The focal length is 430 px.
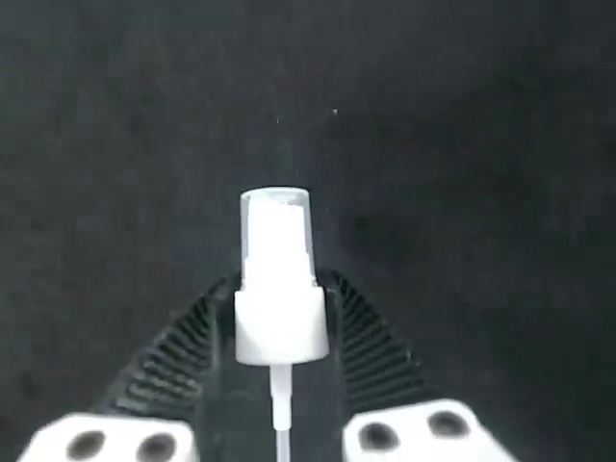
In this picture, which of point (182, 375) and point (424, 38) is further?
point (424, 38)

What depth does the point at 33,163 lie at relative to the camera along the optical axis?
15.7 centimetres

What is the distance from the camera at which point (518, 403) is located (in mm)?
160

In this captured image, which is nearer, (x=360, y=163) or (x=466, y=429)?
(x=466, y=429)

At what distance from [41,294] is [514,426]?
18.3cm

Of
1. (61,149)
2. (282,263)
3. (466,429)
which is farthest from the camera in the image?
(61,149)

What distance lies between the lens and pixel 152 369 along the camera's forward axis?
0.094 m

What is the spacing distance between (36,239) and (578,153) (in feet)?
0.639

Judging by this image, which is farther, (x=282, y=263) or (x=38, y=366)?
(x=38, y=366)

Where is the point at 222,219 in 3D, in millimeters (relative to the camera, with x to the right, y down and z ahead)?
(-33, -4, 156)

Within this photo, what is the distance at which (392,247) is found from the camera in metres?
0.154

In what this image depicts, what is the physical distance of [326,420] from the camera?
16.0cm

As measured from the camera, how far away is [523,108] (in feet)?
0.482

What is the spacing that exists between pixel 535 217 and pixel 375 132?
6.3cm

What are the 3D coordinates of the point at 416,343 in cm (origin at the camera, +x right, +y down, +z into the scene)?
(3.7, 4.1, 15.8)

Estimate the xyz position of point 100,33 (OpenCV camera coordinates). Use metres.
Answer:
(-0.074, -0.069, 0.151)

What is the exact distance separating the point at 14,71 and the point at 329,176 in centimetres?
11.8

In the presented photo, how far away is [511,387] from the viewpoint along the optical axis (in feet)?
0.523

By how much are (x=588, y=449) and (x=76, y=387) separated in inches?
7.69

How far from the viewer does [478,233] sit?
0.152 meters

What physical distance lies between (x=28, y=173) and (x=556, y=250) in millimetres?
190

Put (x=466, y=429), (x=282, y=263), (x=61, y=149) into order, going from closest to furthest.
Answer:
(x=466, y=429), (x=282, y=263), (x=61, y=149)

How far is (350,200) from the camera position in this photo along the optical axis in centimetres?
15.3
